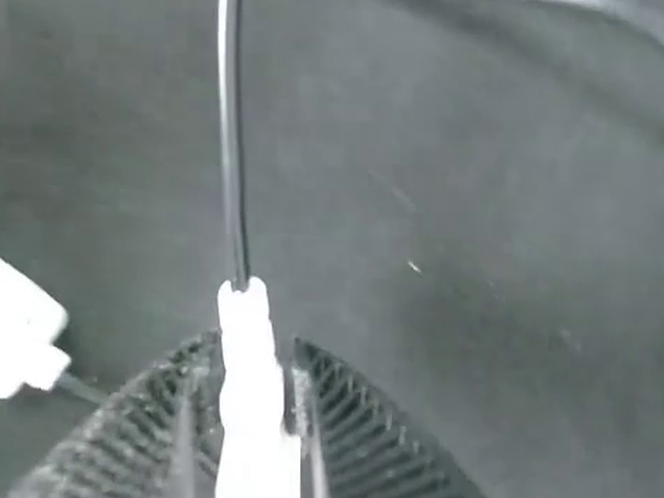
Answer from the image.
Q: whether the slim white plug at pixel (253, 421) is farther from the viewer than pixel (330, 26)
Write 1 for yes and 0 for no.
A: 0
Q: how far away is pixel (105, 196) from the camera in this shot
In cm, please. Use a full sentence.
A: Pixel (105, 196) has a depth from the camera of 17.6 centimeters.
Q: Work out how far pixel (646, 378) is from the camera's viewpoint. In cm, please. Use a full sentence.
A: In this image, the depth of pixel (646, 378) is roughly 19.1 centimeters.
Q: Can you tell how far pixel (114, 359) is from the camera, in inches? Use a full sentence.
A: Pixel (114, 359) lies at roughly 7.2 inches from the camera.
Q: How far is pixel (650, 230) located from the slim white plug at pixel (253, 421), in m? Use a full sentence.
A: Going straight from pixel (650, 230) to the slim white plug at pixel (253, 421) covers 0.126 meters.
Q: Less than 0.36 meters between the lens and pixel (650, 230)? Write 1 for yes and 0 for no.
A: 1
